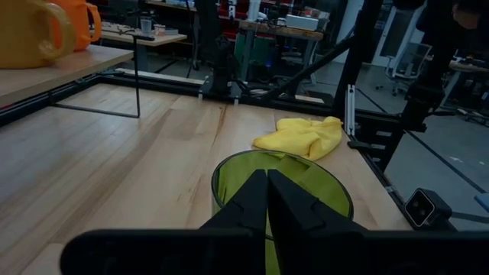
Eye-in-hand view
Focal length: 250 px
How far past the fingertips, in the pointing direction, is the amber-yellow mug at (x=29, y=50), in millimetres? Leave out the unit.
226

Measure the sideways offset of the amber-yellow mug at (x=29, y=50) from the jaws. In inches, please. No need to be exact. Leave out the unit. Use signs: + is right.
-11

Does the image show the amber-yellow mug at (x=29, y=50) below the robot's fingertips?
no

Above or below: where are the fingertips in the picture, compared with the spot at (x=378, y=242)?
above

